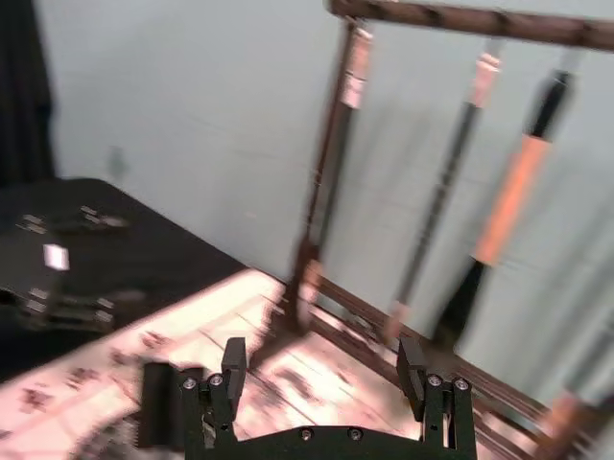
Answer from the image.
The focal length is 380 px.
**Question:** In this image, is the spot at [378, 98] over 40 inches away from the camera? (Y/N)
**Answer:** N

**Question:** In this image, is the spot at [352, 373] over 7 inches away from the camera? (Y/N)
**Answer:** Y

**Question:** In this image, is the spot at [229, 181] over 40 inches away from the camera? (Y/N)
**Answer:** N

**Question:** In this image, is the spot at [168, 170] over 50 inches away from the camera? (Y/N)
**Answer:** N

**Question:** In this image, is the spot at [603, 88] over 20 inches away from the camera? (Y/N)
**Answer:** N

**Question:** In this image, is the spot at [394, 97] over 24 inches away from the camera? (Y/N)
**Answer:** N

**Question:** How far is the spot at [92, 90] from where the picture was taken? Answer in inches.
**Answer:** 28.3 inches

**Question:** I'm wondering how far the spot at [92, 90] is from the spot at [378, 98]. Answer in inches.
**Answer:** 23.5 inches

